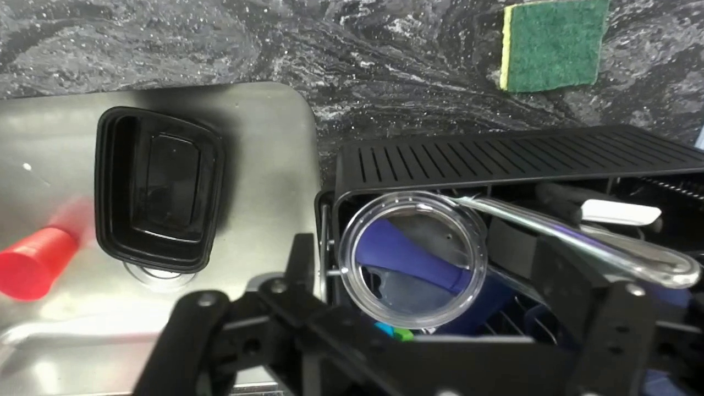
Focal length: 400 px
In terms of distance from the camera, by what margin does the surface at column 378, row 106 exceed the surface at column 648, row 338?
11.3 inches
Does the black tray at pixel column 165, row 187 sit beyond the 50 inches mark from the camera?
No
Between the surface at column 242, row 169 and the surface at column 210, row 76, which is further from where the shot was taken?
The surface at column 242, row 169
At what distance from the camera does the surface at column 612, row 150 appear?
10.9 inches
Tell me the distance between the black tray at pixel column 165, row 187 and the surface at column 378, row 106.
14.0 inches
